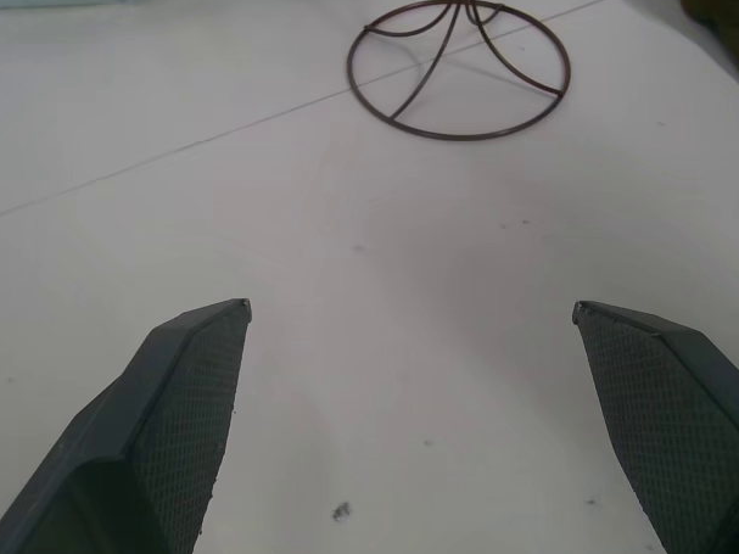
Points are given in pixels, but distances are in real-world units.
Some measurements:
Going straight from point (546,147) to point (52,208) covers 30.2 centimetres.
Comparing how far point (526,242) and point (151,499) are from the camera, the nearer is point (151,499).
When point (52,208) and point (358,22) are compared by camera distance, the farther is point (358,22).
The z-distance from the camera to point (378,156) is 29.7 centimetres.
